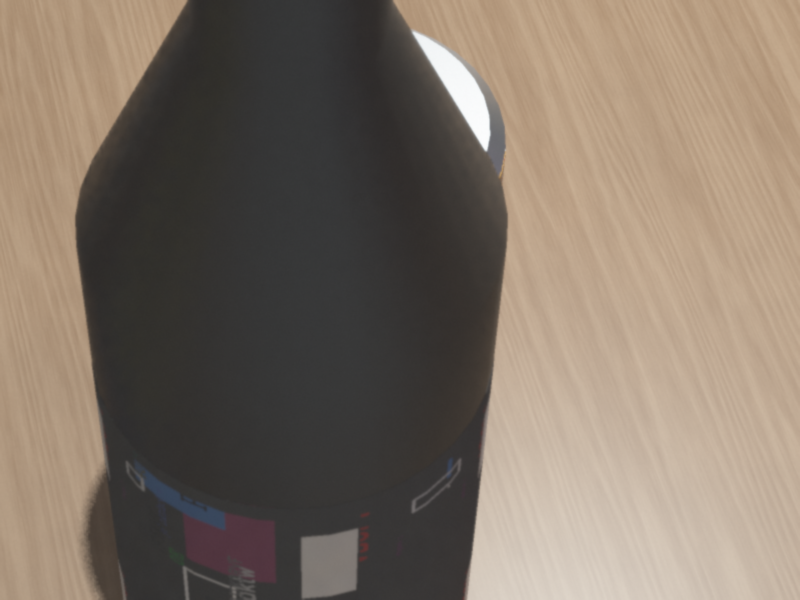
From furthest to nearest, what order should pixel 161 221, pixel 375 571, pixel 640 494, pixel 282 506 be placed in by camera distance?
1. pixel 640 494
2. pixel 375 571
3. pixel 282 506
4. pixel 161 221

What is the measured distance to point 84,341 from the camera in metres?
0.60

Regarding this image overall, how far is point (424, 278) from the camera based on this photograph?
369mm

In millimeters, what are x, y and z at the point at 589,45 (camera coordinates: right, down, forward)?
(57, -77, 675)

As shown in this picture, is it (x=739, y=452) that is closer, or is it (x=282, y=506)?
(x=282, y=506)

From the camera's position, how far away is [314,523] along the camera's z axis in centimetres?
40.4

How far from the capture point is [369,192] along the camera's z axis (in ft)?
1.17

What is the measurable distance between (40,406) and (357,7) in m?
0.28

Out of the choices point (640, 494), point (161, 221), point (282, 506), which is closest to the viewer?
point (161, 221)

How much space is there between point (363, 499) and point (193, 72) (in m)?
0.09

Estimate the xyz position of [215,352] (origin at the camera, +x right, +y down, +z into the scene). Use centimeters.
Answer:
(-3.0, 0.9, 36.8)

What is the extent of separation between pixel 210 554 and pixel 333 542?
25 mm

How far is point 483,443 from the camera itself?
0.44 metres

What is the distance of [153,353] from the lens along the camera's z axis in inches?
14.71

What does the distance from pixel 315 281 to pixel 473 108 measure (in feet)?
0.52

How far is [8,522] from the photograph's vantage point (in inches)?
22.39

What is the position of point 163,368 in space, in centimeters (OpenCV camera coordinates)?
(-4.0, 1.1, 37.5)

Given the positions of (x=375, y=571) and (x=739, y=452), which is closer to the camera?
(x=375, y=571)

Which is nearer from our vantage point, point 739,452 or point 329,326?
point 329,326

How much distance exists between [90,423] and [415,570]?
17.6 cm

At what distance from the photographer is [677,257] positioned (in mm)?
627

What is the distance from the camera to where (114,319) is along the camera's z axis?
1.238 feet
